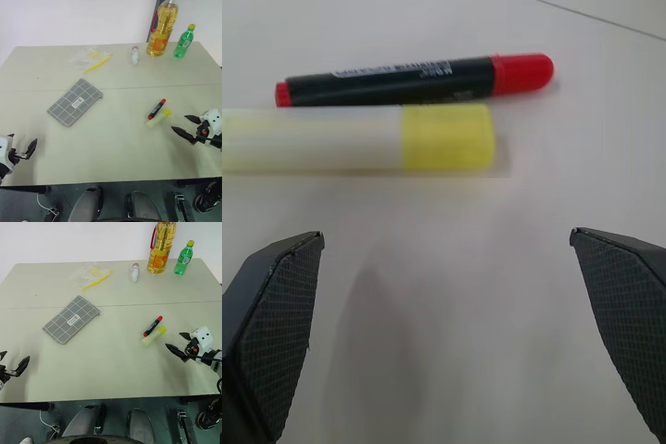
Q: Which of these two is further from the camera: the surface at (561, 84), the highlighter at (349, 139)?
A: surface at (561, 84)
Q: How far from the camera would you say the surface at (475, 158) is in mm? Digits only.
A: 146
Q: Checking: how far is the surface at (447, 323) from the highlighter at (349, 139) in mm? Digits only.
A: 77
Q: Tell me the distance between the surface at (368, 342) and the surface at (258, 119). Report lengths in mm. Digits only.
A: 97
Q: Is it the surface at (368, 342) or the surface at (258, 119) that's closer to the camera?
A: surface at (368, 342)
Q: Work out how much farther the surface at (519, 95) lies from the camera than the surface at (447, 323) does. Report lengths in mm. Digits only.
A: 71
